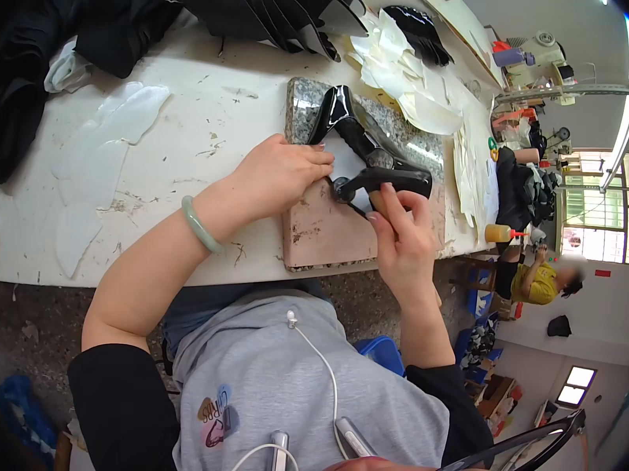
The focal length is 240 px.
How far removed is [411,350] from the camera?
0.303m

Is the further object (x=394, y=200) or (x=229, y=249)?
(x=229, y=249)

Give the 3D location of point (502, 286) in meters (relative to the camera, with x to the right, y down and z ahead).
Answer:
(1.524, 0.421, 1.513)

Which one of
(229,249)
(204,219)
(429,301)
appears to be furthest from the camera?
(229,249)

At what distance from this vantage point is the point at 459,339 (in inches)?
85.91

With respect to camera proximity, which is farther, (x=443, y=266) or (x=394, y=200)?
(x=443, y=266)

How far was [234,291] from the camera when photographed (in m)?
0.385

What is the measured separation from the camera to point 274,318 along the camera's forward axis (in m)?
0.340

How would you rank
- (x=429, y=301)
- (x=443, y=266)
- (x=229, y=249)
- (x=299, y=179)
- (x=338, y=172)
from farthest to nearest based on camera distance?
(x=443, y=266) > (x=338, y=172) > (x=229, y=249) > (x=429, y=301) > (x=299, y=179)

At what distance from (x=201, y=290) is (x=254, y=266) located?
134mm

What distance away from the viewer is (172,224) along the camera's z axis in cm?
19.8

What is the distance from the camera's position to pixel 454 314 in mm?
2098

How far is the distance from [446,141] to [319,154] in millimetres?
464

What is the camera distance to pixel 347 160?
0.334 m

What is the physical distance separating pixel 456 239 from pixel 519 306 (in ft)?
10.167

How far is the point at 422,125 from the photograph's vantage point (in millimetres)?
399

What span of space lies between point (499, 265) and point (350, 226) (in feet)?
6.124

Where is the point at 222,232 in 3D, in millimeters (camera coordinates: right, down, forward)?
(-85, -2, 215)

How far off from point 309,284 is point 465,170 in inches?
20.84

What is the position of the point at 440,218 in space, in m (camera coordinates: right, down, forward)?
(0.278, -0.037, 0.487)

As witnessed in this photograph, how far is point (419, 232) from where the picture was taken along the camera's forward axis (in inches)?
9.69

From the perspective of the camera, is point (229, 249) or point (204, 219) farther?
point (229, 249)

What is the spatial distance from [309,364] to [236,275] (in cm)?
14.5
